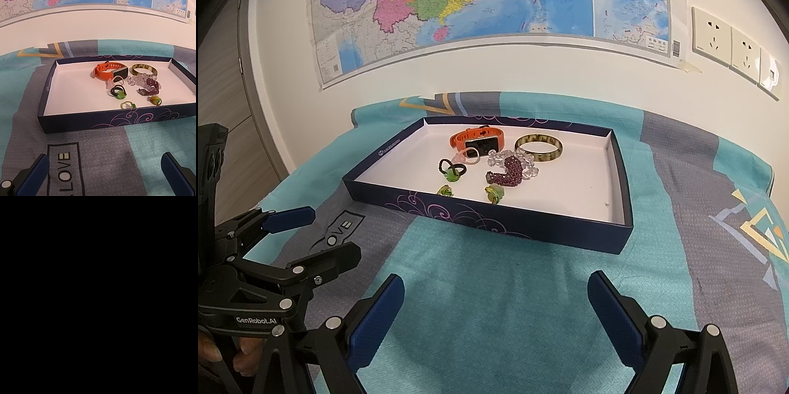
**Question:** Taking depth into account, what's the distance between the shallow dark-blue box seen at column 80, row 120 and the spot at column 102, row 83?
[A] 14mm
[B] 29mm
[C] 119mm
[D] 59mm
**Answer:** [C]

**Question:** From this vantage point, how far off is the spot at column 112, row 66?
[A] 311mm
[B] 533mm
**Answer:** [A]

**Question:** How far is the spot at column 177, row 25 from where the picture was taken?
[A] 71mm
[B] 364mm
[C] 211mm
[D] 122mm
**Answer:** [B]

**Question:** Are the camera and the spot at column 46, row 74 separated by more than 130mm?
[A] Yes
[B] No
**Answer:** [A]

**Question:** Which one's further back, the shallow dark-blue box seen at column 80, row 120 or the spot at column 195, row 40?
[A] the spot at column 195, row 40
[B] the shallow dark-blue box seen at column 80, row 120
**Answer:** [A]

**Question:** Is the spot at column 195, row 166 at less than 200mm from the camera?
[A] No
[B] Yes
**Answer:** [B]

